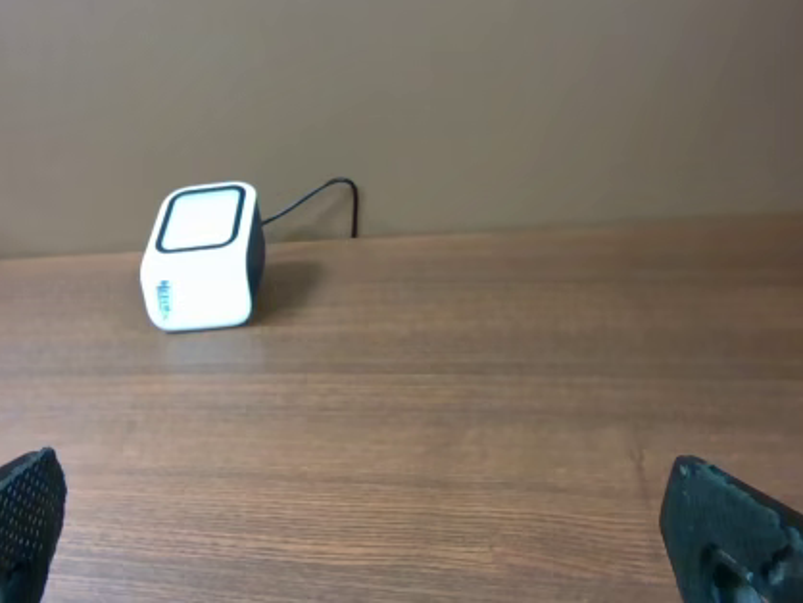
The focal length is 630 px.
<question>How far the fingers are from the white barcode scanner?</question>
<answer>Approx. 42.3 centimeters.</answer>
